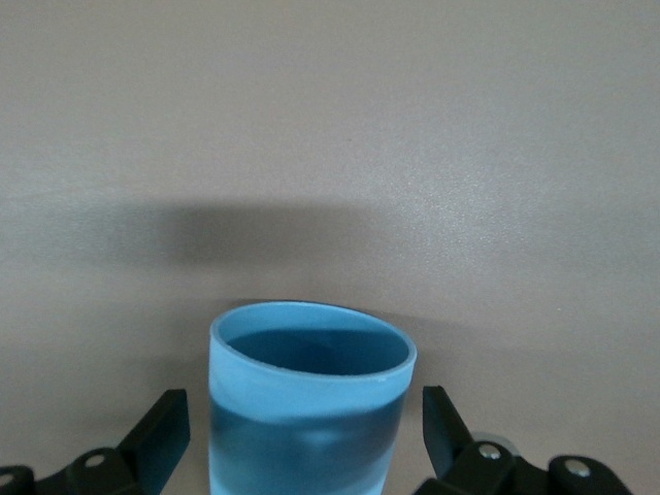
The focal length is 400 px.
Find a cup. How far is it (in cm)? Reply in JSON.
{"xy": [310, 376], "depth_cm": 12.1}
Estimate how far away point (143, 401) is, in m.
0.19
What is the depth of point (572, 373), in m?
0.19
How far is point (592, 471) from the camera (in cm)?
9.3
